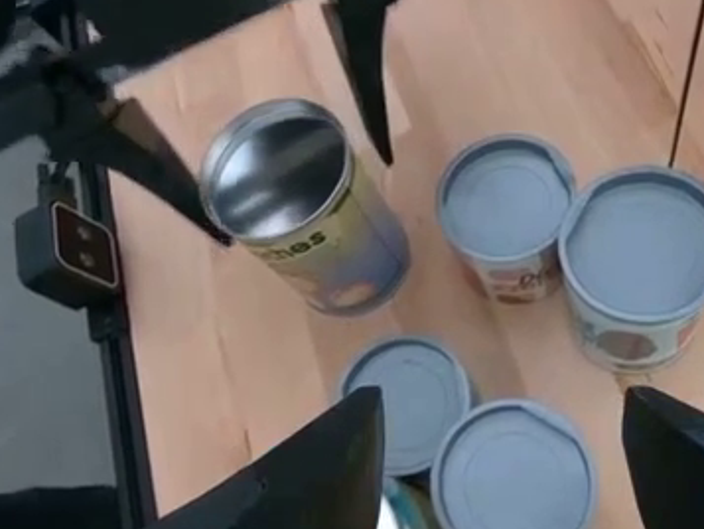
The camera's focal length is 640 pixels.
the camera and the spot at pixel (x=653, y=526) more than 6.8 inches apart?
(a) No (b) Yes
a
At what distance from the camera does the spot at pixel (x=438, y=356) appear?
(a) 12 inches (b) 18 inches
a
Depth estimate for the spot at pixel (x=645, y=14), please.
(a) 14 inches (b) 30 inches (c) 62 inches
a
Pick the nearer of the spot at pixel (x=137, y=472) and the spot at pixel (x=637, y=374).
(a) the spot at pixel (x=637, y=374) (b) the spot at pixel (x=137, y=472)
a
How far are the spot at pixel (x=637, y=374) and the spot at pixel (x=645, y=14) from each other?
(a) 18 inches (b) 9 inches
b
How far off is the spot at pixel (x=466, y=451) from whoever took this picture?
(a) 16 inches (b) 27 inches (c) 10 inches
c
